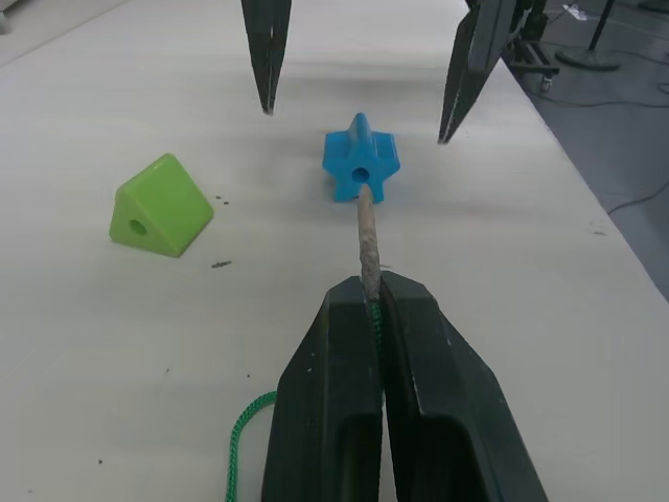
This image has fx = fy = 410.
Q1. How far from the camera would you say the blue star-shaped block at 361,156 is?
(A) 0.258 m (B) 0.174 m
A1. B

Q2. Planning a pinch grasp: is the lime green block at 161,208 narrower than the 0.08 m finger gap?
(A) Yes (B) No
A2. A

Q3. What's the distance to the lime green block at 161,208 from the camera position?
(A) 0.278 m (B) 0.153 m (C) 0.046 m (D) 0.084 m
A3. B

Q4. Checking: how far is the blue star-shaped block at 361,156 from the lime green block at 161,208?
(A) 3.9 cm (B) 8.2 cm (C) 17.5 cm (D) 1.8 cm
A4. B

